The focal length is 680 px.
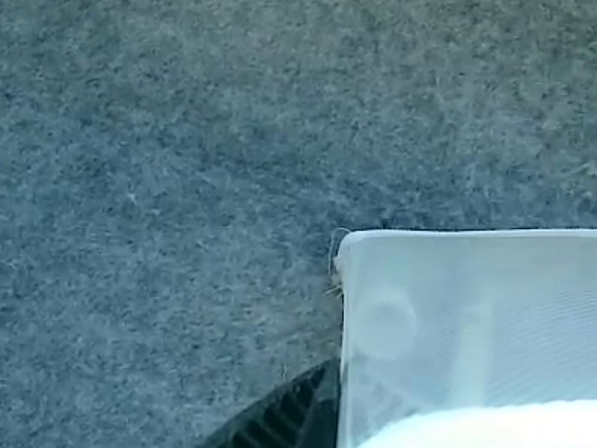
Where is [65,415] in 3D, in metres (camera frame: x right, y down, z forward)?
(-0.089, 0.074, 0.267)

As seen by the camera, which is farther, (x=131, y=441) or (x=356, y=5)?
(x=356, y=5)

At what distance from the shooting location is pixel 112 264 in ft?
0.933

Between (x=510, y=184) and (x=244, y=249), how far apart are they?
0.372 feet

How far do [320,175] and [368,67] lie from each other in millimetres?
54

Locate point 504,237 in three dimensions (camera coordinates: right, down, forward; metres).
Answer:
(0.083, 0.005, 0.270)

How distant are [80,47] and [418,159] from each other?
155 mm

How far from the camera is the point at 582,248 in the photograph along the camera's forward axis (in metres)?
0.258

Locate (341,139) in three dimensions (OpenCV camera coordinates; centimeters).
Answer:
(1.8, -3.6, 29.3)

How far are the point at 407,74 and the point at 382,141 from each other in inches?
1.29

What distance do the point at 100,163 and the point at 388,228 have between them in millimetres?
123

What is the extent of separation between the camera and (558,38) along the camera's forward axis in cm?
29.8

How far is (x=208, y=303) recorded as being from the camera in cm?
27.6

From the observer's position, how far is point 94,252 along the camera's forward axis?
286 millimetres

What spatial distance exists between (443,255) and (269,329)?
7.5 cm

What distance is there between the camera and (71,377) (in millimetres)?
272

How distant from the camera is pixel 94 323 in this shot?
10.92 inches

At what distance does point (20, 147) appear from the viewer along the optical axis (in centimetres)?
30.3

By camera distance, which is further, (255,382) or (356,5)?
(356,5)

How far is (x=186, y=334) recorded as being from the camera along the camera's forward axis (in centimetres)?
27.3
